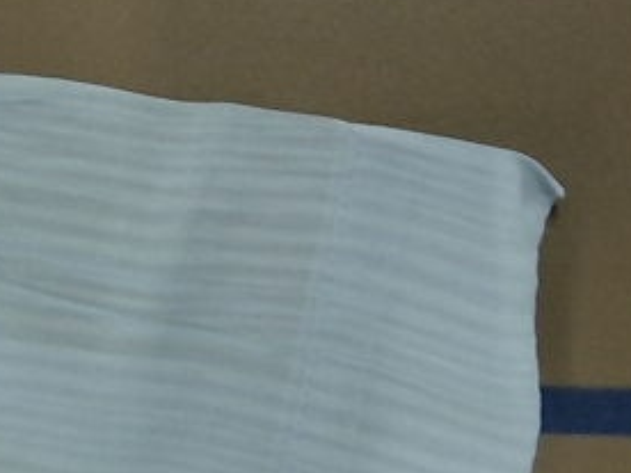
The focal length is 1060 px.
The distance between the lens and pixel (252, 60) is 224 millimetres.
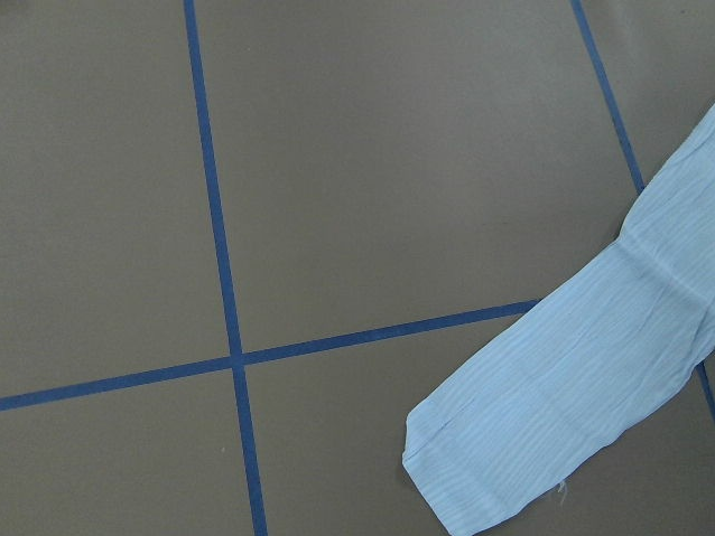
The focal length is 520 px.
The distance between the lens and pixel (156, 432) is 413 millimetres.
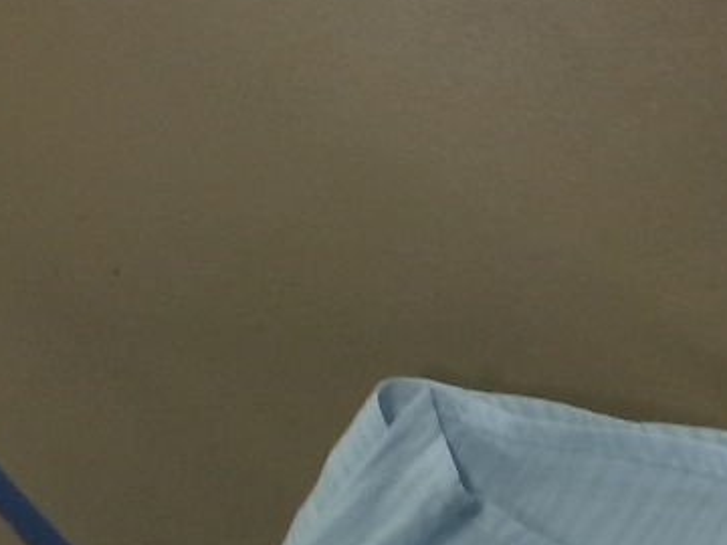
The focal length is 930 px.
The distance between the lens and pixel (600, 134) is 239 millimetres.
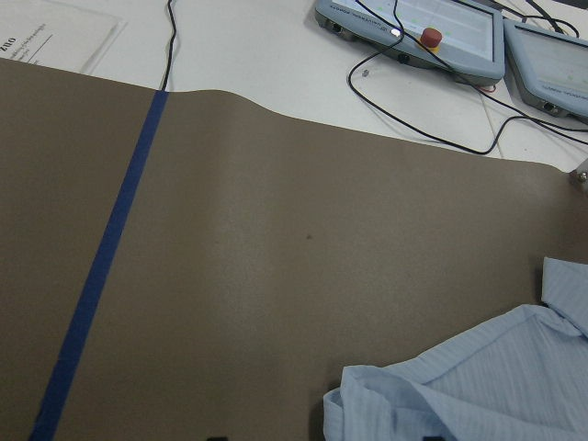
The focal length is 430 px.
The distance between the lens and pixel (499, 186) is 360 millimetres.
